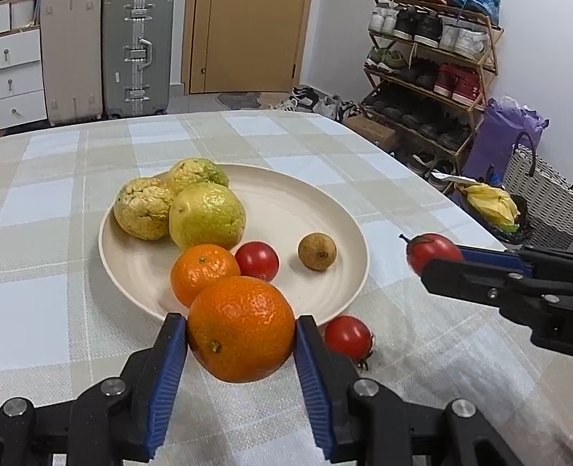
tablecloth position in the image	<19, 308>
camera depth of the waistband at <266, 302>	No waistband in view
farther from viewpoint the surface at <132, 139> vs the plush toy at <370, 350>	Not in frame
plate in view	Yes
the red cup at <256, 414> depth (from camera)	Red cup not found
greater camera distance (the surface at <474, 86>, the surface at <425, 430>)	The surface at <474, 86>
